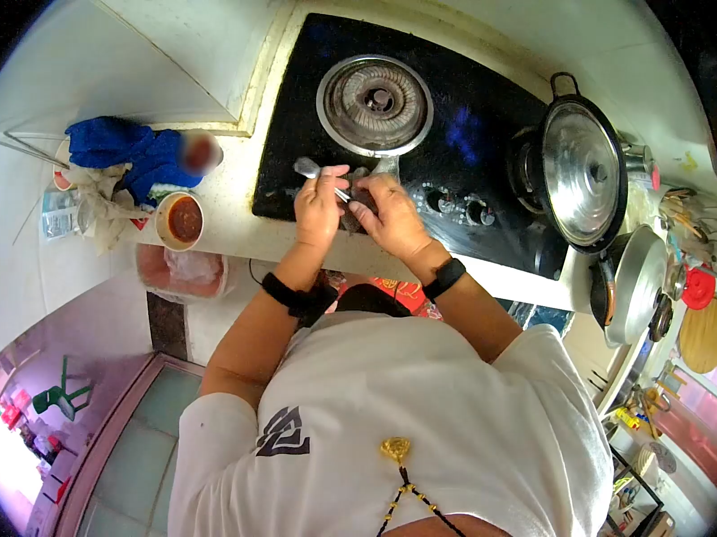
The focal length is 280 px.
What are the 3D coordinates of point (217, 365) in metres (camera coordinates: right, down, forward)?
(-0.174, 0.116, 0.292)

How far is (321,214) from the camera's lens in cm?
34.5

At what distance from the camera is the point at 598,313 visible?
60.1cm

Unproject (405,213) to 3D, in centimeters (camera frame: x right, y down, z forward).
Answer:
(6.4, -7.6, 37.1)

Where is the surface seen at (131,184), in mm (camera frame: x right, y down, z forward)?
(-408, -162, 355)

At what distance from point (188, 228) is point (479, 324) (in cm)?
50.9

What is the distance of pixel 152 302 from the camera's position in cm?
125.3

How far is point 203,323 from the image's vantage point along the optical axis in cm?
130.2

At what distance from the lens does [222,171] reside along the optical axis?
0.433 meters

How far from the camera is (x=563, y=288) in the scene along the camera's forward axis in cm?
64.6

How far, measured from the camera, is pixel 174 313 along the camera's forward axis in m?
1.236

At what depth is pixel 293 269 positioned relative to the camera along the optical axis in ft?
1.136

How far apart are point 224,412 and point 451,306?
31.6 centimetres

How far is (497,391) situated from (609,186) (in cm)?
55.4

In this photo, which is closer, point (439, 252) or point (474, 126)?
point (439, 252)

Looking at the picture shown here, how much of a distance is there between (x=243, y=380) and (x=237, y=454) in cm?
11.3

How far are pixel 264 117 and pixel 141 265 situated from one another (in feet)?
1.448

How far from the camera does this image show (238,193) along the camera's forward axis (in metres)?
0.448

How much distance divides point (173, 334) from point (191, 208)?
3.765 ft
